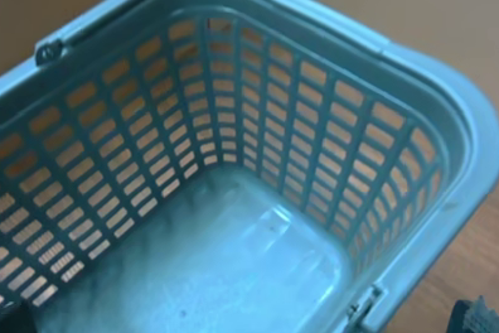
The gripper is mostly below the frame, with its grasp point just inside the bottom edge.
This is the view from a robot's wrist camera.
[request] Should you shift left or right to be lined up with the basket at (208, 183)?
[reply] left
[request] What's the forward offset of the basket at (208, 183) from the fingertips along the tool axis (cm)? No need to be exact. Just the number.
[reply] 40
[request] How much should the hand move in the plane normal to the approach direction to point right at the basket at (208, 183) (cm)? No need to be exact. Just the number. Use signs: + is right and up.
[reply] -5, -16
